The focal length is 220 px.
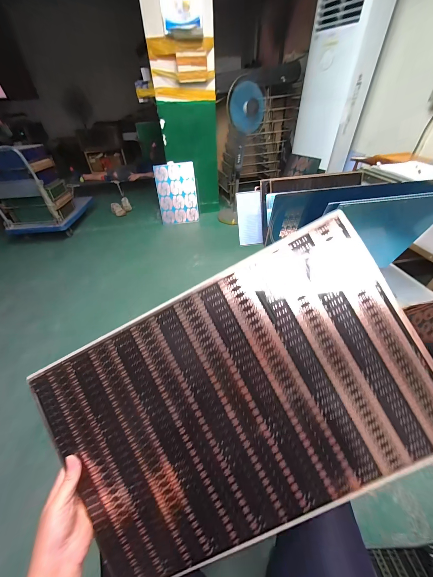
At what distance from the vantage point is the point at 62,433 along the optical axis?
324mm

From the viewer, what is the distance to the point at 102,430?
0.318 metres

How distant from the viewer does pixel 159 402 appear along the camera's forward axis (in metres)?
0.312

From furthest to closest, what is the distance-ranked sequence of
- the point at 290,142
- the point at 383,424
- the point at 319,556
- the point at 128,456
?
the point at 290,142, the point at 319,556, the point at 128,456, the point at 383,424

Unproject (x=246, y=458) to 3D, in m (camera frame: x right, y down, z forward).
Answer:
(0.040, 0.229, 0.297)

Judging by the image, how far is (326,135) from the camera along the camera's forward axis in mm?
2014

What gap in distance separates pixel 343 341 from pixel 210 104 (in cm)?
227.6

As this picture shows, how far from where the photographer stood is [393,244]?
2.785 feet

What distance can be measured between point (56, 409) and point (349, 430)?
40.8cm

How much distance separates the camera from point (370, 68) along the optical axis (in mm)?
1669

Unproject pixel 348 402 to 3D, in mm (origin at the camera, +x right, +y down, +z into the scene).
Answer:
(172, 148, 288)

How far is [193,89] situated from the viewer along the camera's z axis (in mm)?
1811

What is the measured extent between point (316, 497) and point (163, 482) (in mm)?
202

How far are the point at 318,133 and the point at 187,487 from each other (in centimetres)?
265.5

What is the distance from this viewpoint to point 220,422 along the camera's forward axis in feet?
0.993

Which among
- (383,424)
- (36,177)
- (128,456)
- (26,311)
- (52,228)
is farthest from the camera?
(52,228)

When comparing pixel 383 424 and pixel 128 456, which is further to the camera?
pixel 128 456

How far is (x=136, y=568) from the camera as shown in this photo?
0.302 meters

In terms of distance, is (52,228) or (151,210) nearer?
(52,228)

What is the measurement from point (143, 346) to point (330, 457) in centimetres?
29.0

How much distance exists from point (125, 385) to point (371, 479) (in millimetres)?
347

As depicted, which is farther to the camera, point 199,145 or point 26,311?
point 199,145

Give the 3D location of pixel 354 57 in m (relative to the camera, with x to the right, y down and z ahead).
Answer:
(1.013, -1.691, 1.623)
